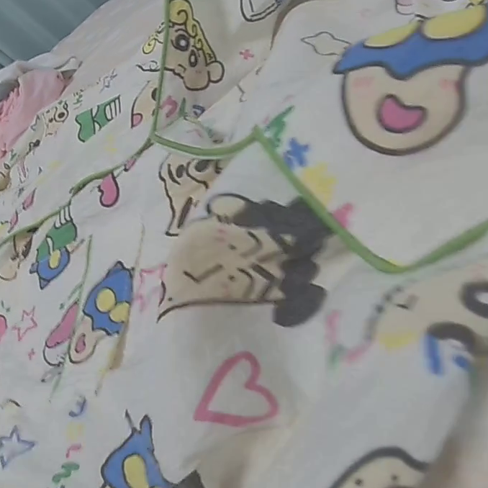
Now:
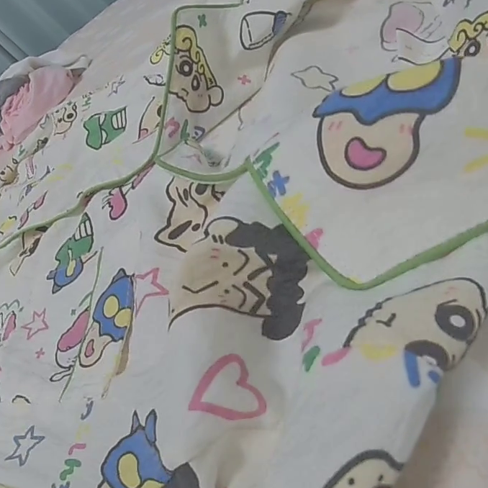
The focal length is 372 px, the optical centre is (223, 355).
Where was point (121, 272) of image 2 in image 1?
[117, 265]
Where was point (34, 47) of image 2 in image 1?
[23, 53]
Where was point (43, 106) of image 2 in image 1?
[34, 109]
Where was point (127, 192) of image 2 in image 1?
[119, 176]
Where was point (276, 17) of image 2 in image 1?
out of view
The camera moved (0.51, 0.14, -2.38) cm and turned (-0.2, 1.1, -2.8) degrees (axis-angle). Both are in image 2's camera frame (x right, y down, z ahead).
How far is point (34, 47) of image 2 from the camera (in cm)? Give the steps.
Match in image 1: (23, 53)
Lens distortion: too large to triangulate
Depth by eye ≈ 114.0 cm
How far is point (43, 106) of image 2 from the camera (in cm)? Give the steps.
Match in image 1: (34, 109)
Lens distortion: too large to triangulate
Depth by eye ≈ 46.4 cm
